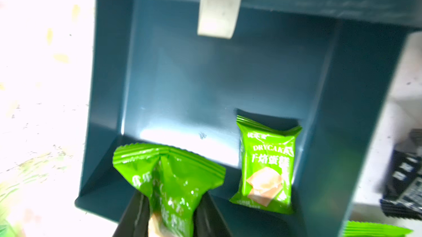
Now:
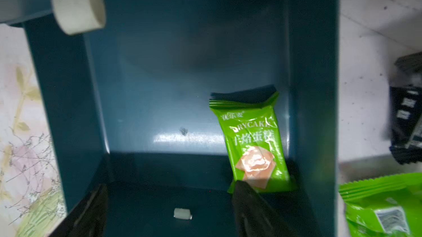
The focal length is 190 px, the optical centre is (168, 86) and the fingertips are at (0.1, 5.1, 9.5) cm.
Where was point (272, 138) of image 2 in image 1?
[286, 165]
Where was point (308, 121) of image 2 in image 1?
[320, 159]
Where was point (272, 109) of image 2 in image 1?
[294, 140]
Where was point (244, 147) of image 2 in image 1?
[258, 166]
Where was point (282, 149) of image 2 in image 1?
[291, 177]
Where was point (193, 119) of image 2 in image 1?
[215, 128]
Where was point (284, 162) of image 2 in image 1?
[290, 188]
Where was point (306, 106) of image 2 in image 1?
[324, 146]
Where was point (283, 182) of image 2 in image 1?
[283, 205]
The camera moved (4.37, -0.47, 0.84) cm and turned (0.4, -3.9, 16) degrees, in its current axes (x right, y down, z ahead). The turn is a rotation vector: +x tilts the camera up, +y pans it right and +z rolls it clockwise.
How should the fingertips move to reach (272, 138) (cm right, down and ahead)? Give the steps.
In image 1: (286, 165)
Lens distortion: small
Without the rotation = (286, 165) rotated by (-0.4, 3.9, -16) degrees = (324, 131)
Parallax in x = 324 - 272 = 52 px
Pixels from centre = 324 - 168 = 156 px
Depth = (focal length × move right - pixels from centre × move ahead) / parallax = (190 × 4.37 - 156 × 0.84) / 52 = (830.3 - 131.04) / 52 = 699.26 / 52 = 13.4 cm
Right of the camera ≈ 7.4 cm
Down from the camera ≈ 3.4 cm
From the fingertips = (right, down, depth) - fingertips = (7.4, 3.4, 13.4) - (0.1, 5.1, 9.5) = (7.3, -1.7, 3.9) cm
Between the fingers? no
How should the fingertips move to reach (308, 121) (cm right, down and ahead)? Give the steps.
In image 1: (320, 159)
Lens distortion: small
Without the rotation = (320, 159) rotated by (-0.4, 3.9, -16) degrees = (359, 116)
Parallax in x = 359 - 308 = 51 px
Pixels from centre = 359 - 168 = 191 px
Depth = (focal length × move right - pixels from centre × move ahead) / parallax = (190 × 4.37 - 191 × 0.84) / 51 = (830.3 - 160.44) / 51 = 669.86 / 51 = 13.1 cm
Right of the camera = (x - centre x) × depth / focal length = (308 - 168) × 13.1 / 190 = 9.7 cm
Down from the camera = (y - centre y) × depth / focal length = (121 - 86) × 13.1 / 190 = 2.4 cm
From the fingertips = (right, down, depth) - fingertips = (9.7, 2.4, 13.1) - (0.1, 5.1, 9.5) = (9.6, -2.7, 3.6) cm
Between the fingers? no
